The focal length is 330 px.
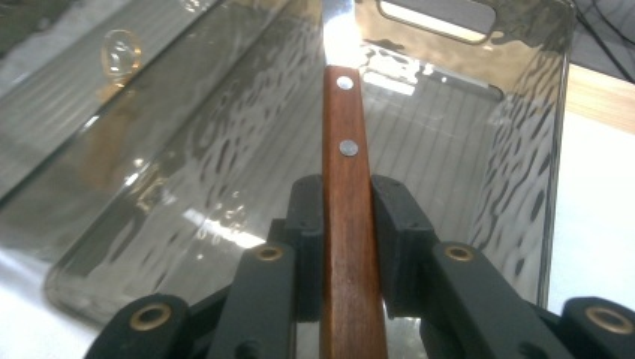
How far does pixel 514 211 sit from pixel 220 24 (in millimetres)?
188

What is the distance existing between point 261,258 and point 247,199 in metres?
0.14

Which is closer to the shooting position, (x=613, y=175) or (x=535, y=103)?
(x=535, y=103)

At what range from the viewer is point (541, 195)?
13.5cm

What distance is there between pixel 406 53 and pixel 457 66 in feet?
0.14

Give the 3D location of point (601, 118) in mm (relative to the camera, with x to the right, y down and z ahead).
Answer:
(235, -51, 266)

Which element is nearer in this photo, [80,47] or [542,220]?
[542,220]

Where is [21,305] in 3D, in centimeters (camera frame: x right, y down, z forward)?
(-15.5, 6.6, 17.0)

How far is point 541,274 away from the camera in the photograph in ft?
0.37

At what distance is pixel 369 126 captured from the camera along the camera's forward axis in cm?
23.8

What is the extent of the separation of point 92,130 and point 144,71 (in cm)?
3.7

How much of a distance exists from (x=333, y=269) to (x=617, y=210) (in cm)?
24.0

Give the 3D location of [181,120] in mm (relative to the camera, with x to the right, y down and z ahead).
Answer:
(-80, -36, 193)

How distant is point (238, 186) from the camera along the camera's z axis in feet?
0.68

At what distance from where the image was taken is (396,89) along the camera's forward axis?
0.844 feet

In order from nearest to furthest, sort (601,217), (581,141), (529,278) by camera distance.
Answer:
(529,278) → (601,217) → (581,141)

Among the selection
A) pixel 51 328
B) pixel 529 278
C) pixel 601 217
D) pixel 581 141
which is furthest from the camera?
pixel 581 141

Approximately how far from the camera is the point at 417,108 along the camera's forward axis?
24.9 centimetres

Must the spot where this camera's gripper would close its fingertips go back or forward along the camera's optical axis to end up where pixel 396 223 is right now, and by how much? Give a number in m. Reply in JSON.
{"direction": "back", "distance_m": 0.036}

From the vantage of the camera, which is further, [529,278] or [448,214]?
[448,214]

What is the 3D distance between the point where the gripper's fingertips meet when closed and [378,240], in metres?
0.03

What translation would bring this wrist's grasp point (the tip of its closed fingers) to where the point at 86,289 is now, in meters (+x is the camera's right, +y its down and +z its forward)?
(-0.095, 0.032, 0.008)

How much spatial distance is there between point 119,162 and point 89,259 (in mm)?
53

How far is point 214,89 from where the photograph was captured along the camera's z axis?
8.32 inches

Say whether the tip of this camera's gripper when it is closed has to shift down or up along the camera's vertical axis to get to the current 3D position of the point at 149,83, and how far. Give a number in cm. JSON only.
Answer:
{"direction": "up", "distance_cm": 5.6}

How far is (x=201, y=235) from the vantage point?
0.19 meters

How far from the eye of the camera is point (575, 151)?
0.776 feet
